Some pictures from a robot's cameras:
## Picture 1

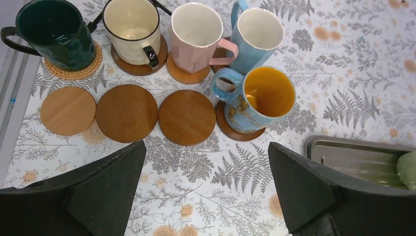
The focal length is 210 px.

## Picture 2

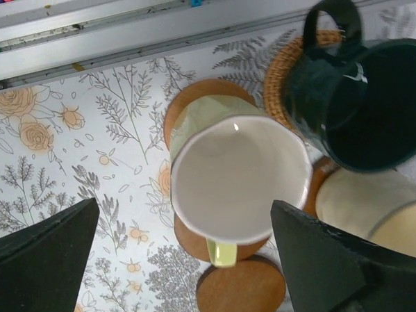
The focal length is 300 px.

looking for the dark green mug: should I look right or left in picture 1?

Left.

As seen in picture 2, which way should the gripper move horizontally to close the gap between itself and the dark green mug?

Right.

